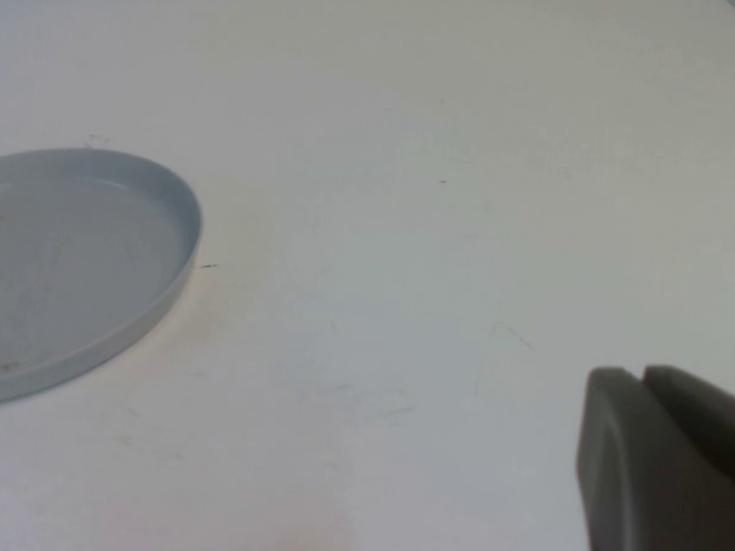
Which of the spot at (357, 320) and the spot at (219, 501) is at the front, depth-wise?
The spot at (219, 501).
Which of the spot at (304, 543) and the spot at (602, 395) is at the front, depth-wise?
The spot at (602, 395).
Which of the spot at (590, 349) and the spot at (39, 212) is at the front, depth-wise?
The spot at (590, 349).
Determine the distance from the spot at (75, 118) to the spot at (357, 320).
~28.5 cm.
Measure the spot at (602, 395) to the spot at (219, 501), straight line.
~19.6 cm.
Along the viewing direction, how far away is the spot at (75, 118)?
~51.0 cm.
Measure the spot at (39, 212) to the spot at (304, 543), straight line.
~26.0 cm.
